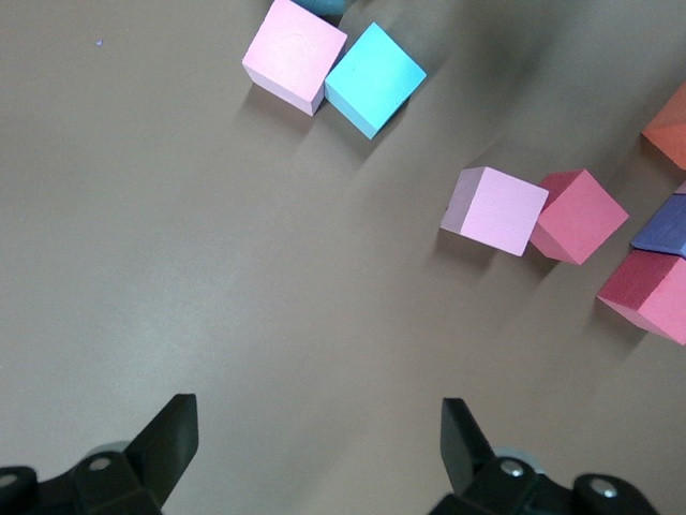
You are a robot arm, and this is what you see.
Looking at the point at (416, 481) and the point at (528, 191), the camera sits closer to the point at (528, 191).
In this image, the depth of the point at (132, 64) is roughly 380 millimeters.
Measured point to point, the point at (274, 369) and the point at (588, 468) are 365 millimeters apart.
Judging by eye, the point at (599, 443) is 454 millimeters from the camera.
From the point at (132, 64) to the point at (416, 481) it is 510 millimeters.
